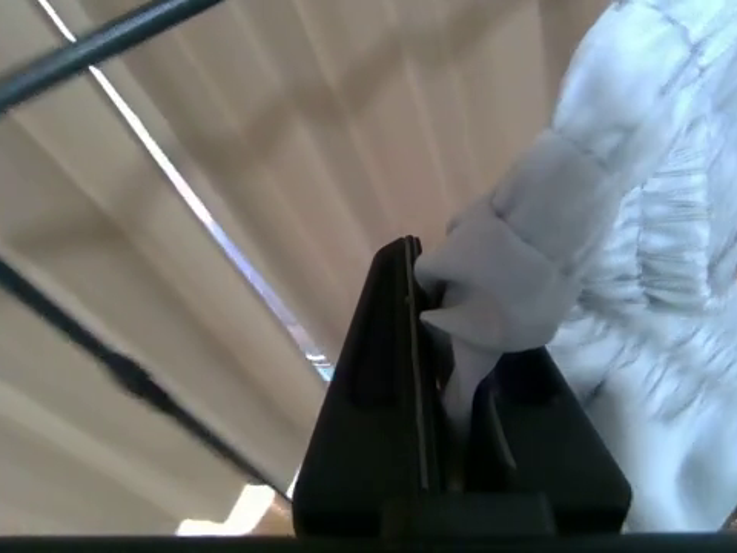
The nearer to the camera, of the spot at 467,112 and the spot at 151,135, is the spot at 151,135.
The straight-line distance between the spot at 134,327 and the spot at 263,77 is 45.4 cm.
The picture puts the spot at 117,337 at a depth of 82.5 cm.
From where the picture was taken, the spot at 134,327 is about 83.8 cm away.
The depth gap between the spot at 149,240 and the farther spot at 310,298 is 17.4 cm.
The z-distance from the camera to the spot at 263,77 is 70.0 cm.
